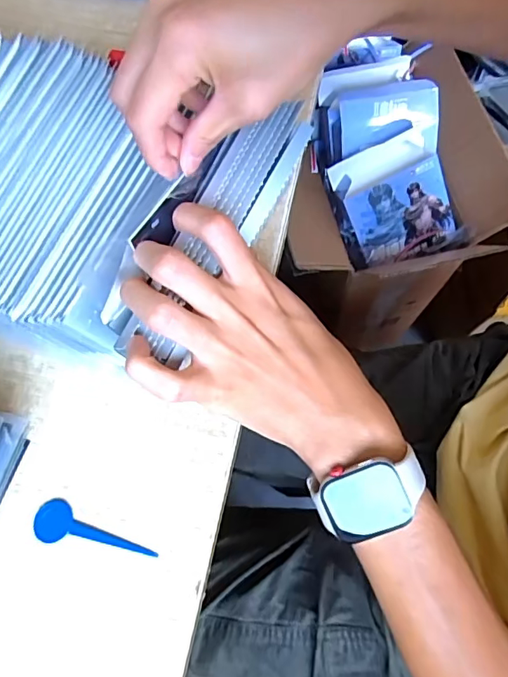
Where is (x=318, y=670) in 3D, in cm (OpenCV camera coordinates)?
(5.5, 26.8, 43.1)

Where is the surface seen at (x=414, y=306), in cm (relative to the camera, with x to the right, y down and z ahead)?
(28.9, -6.1, 85.1)

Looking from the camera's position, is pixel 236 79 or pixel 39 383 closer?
pixel 236 79

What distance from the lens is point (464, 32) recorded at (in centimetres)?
26.5

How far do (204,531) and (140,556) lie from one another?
38 millimetres

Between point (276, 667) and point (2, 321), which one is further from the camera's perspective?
point (276, 667)

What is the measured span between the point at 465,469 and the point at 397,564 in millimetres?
201

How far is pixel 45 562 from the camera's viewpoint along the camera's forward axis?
0.988 feet

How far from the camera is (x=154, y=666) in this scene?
0.952 feet

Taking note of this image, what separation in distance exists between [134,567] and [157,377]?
13.0 cm

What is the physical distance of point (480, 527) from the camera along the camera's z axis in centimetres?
40.7

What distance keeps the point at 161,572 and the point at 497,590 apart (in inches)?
10.48

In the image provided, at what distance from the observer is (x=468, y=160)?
2.022 feet

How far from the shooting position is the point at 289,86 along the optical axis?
229 mm

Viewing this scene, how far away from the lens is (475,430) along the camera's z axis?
17.15 inches

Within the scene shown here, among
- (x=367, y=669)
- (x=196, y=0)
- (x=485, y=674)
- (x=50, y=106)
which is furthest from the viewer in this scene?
(x=367, y=669)

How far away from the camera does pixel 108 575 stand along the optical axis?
30.0 centimetres

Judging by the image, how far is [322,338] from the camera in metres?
0.27

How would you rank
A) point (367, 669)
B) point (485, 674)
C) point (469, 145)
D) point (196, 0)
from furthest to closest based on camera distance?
point (469, 145), point (367, 669), point (485, 674), point (196, 0)

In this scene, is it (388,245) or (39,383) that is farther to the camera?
(388,245)

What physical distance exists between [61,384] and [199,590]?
15.1cm

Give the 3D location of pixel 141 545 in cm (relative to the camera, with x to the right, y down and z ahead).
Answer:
(-6.3, 11.7, 30.4)

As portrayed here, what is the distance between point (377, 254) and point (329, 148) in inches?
6.63
